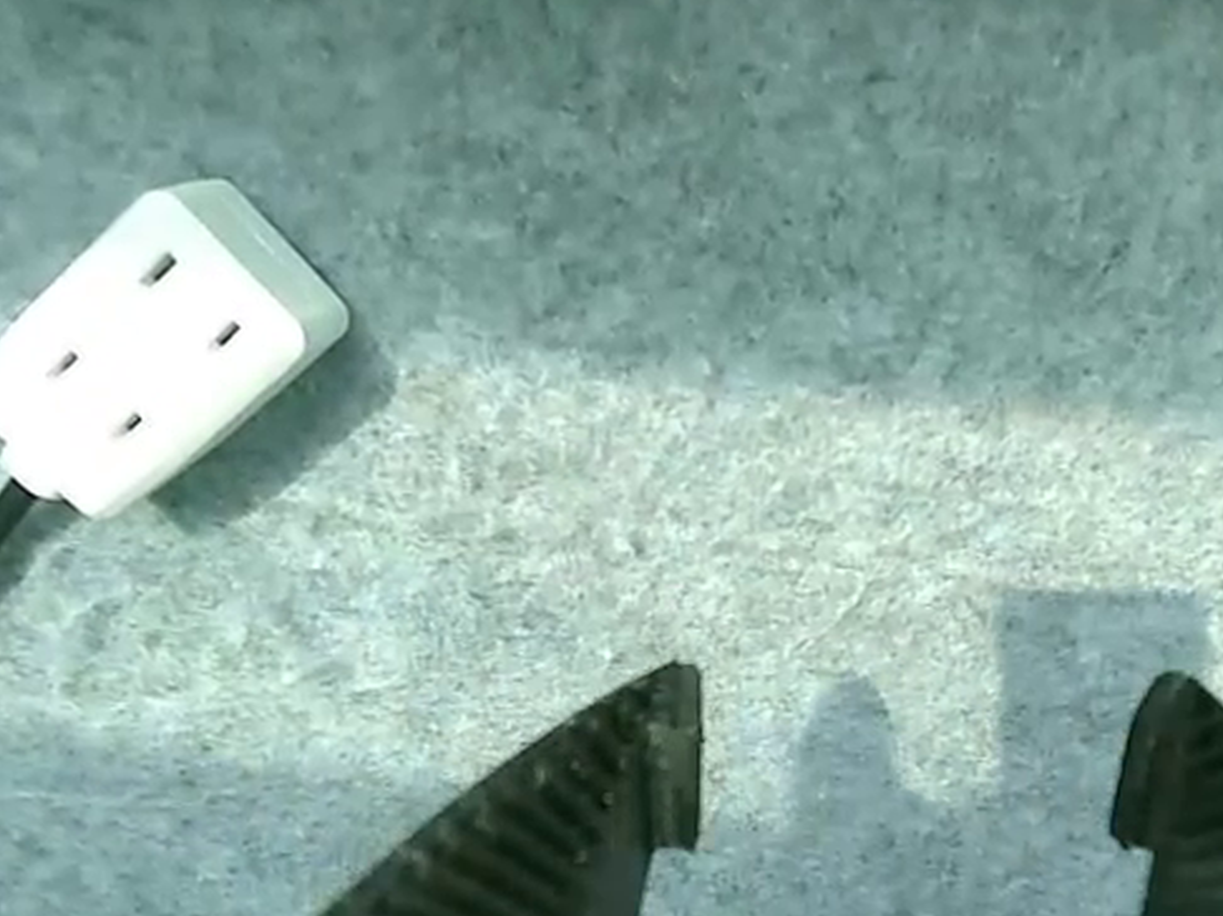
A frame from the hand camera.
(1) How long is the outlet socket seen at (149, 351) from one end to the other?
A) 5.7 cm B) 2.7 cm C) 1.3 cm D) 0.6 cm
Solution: A
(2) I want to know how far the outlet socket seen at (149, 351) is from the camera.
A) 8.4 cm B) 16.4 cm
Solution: B
